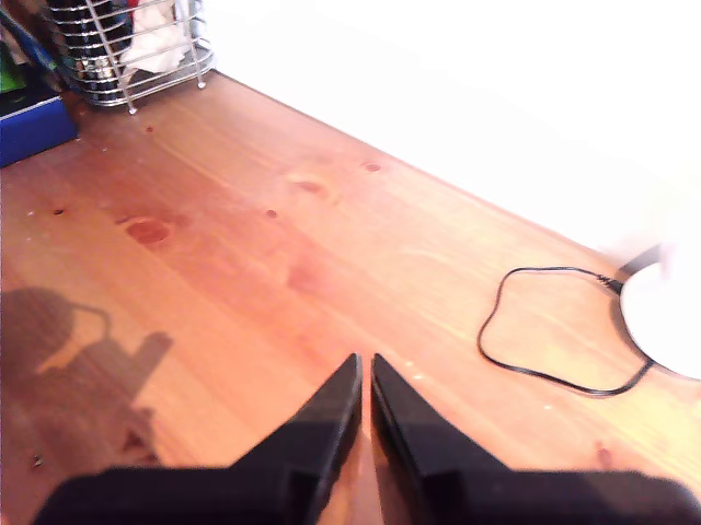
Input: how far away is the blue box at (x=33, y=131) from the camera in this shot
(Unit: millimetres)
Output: About 496 mm from the camera.
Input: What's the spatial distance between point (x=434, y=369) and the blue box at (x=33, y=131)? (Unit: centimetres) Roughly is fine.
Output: Just about 45 cm.
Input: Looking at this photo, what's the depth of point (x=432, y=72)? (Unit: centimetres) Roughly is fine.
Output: The depth is 41 cm.
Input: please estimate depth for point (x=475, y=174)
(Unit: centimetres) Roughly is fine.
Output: Maybe 44 cm.
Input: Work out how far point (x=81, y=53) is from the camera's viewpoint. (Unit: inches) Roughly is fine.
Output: Roughly 20 in.
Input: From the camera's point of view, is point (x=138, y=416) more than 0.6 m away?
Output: no
